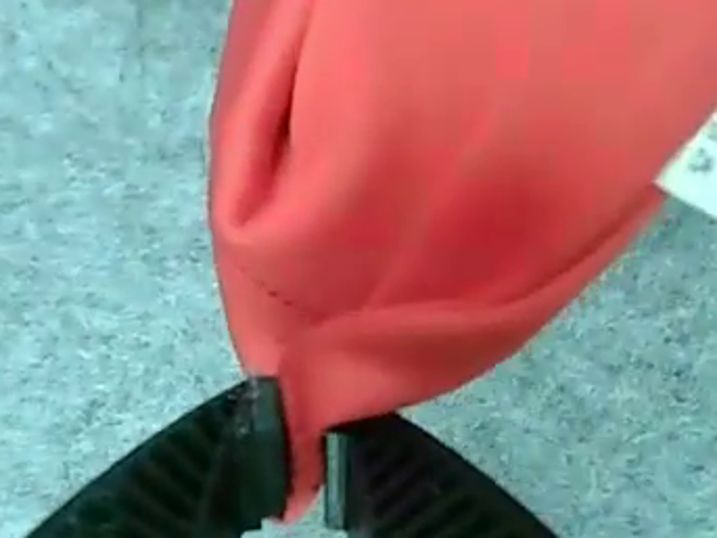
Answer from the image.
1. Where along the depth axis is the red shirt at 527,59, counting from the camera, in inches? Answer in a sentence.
The red shirt at 527,59 appears at a camera distance of 4.7 in.
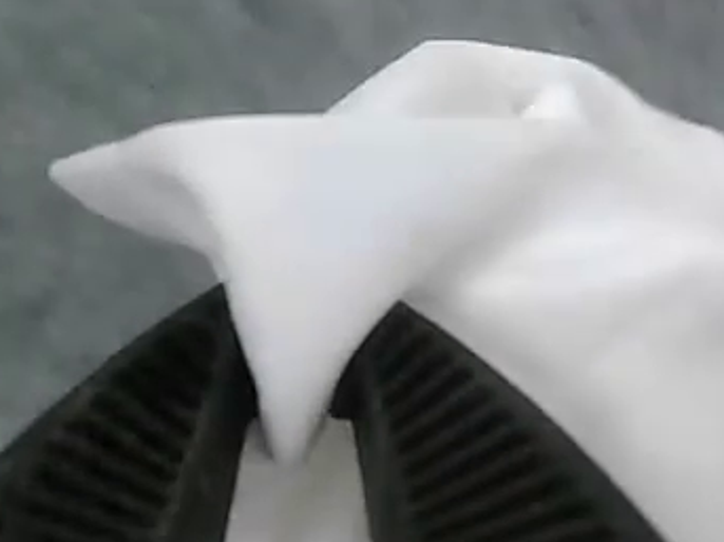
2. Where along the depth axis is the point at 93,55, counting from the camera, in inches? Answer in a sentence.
The point at 93,55 appears at a camera distance of 9.0 in.
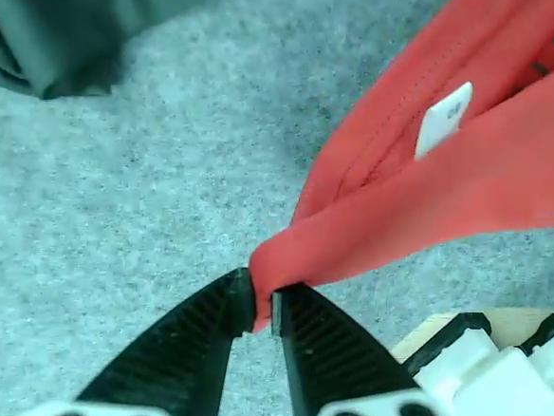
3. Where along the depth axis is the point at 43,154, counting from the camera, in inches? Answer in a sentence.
The point at 43,154 appears at a camera distance of 5.9 in.
